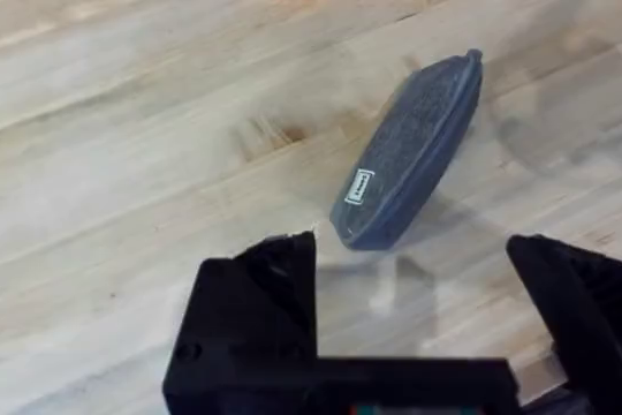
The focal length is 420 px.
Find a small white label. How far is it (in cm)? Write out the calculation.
Position in the image: (355, 197)
Edges: (352, 203), (366, 170)
Apparent size = √((366 − 352)² + (203 − 170)²) = 36 px
Physical size ≈ 3.6 cm
Depth = focal length × physical size / apparent size = 420 × 3.6 / 36 = 42.0 cm
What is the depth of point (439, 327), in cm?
44.6
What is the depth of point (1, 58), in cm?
45.5
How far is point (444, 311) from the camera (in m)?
0.449
